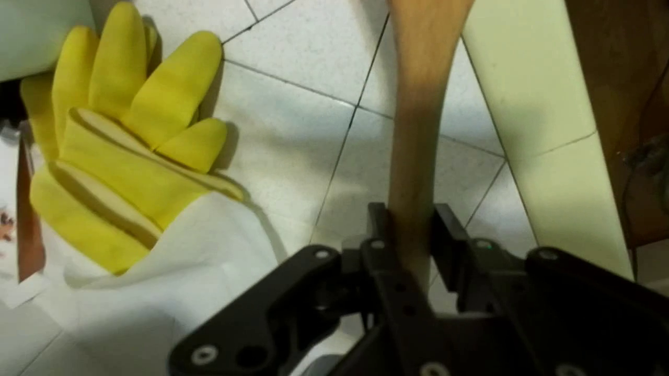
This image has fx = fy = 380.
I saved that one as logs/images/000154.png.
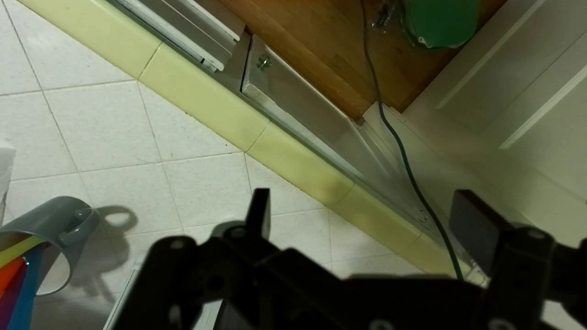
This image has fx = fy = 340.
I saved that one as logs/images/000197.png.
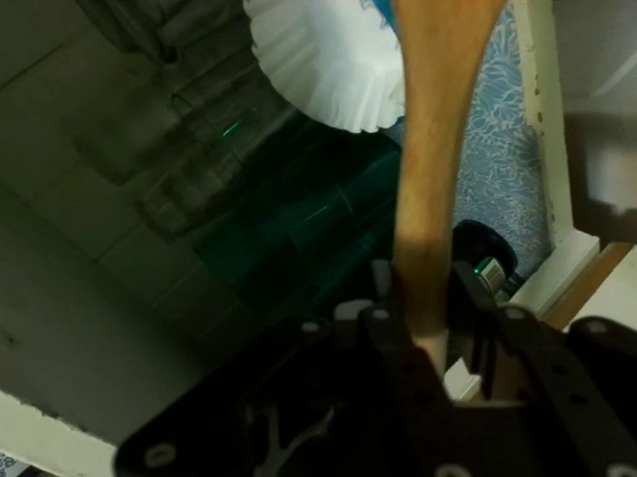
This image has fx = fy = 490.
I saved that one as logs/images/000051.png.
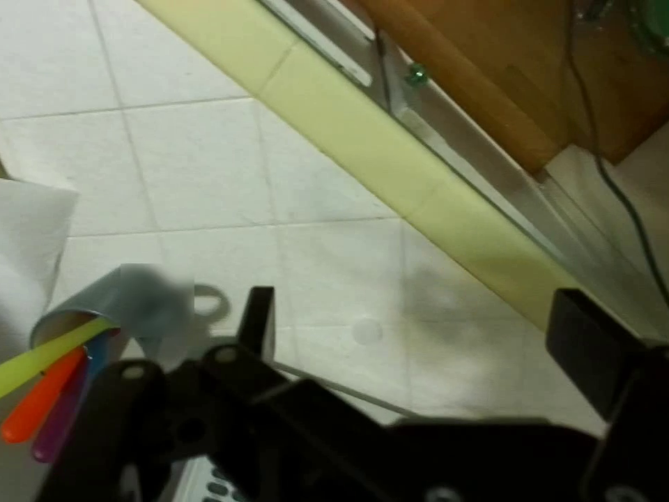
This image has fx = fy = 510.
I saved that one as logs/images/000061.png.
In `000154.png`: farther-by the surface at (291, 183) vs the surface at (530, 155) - 1.8 inches.
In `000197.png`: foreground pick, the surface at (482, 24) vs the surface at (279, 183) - The surface at (279, 183).
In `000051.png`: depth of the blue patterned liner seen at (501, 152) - 13.6 inches.
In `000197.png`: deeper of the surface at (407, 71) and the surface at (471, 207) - The surface at (407, 71).
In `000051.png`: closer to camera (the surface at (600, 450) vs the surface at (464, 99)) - The surface at (600, 450).
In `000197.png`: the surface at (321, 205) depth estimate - 19.8 inches.
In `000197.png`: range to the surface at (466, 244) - 5.8 inches.
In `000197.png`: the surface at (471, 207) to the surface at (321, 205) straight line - 14.4 inches.
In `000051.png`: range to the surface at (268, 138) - 17.2 inches.
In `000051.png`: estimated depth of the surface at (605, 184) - 17.4 inches.
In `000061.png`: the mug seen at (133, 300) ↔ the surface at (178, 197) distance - 3.8 inches.
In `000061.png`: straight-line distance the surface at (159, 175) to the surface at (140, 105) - 2.3 inches.
